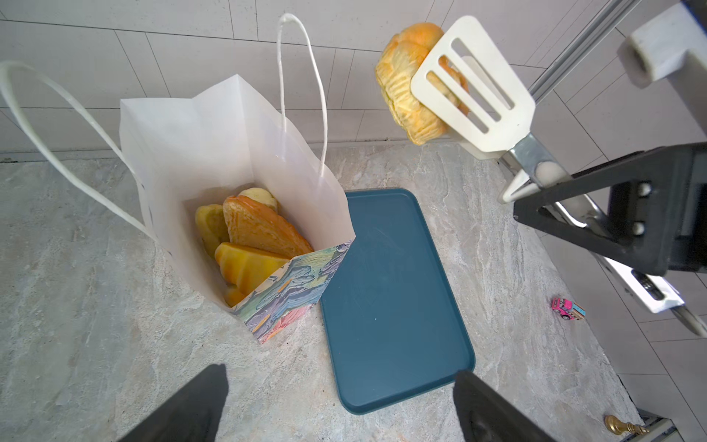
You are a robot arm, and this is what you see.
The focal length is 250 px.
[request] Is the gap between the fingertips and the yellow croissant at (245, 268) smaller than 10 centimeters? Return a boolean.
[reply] false
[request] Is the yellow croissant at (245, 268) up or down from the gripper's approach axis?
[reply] down
